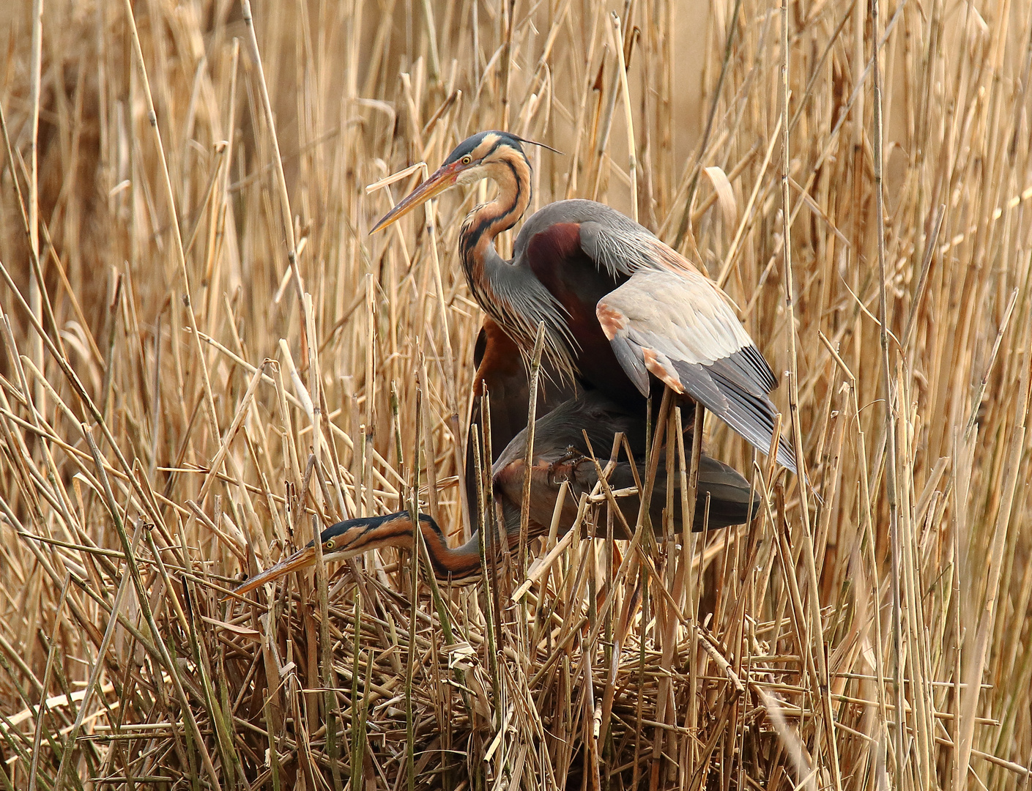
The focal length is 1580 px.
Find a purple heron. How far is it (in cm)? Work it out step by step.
Pixel: (603, 295)
Edges: (433, 174), (792, 452)
Apparent size = sqrt((792 - 433)^2 + (452 - 174)^2) = 454 px
Actual size ≈ 52.0 cm
Depth = focal length * actual size / apparent size = 1580 * 52.0 / 454 = 181.0 cm
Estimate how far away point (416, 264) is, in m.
2.162
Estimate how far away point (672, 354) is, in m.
1.636
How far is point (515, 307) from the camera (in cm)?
180.8
